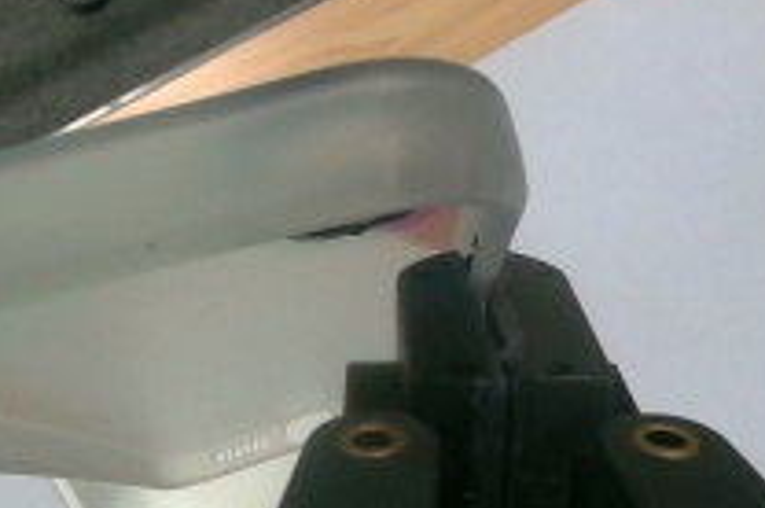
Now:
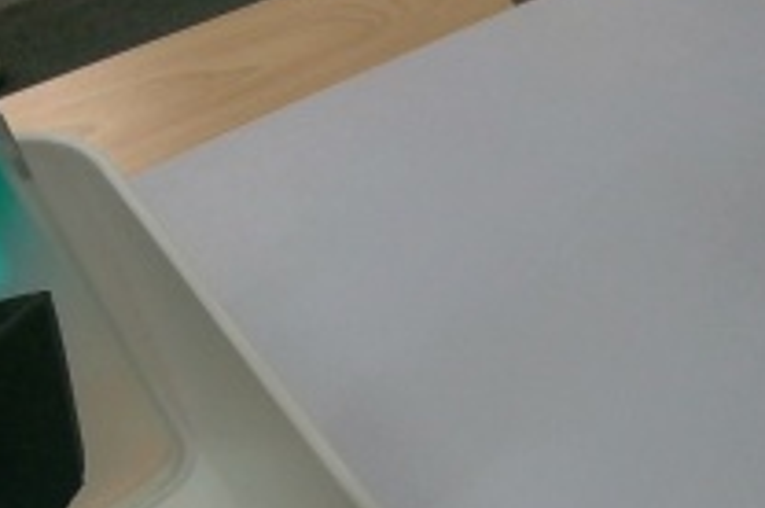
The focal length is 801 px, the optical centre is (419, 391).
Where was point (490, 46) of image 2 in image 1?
[625, 11]
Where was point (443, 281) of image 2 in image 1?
[584, 265]
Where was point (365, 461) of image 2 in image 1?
hidden
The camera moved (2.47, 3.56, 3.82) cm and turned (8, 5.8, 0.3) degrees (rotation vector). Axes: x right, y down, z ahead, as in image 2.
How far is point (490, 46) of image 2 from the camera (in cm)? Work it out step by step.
In image 1: (625, 11)
Lens distortion: small
Corrected for the turn = (625, 11) rotated by (-8, -5.8, -0.3) degrees = (530, 145)
Shift in y = 145 - 46 = 99 px
Pixels from centre = 145 - 391 = -246 px
Depth = (focal length * move down - pixels from centre * move ahead) / shift = (801 * 3.56 - (-246) * 3.82) / 99 = (2851.56 - (-939.72)) / 99 = 3791.28 / 99 = 38.3 cm
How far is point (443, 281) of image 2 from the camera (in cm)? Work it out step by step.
In image 1: (584, 265)
Lens distortion: small
Corrected for the turn = (584, 265) rotated by (-8, -5.8, -0.3) degrees = (499, 378)
Shift in y = 378 - 281 = 97 px
Pixels from centre = 378 - 391 = -13 px
Depth = (focal length * move down - pixels from centre * move ahead) / shift = (801 * 3.56 - (-13) * 3.82) / 97 = (2851.56 - (-49.66)) / 97 = 2901.22 / 97 = 29.9 cm
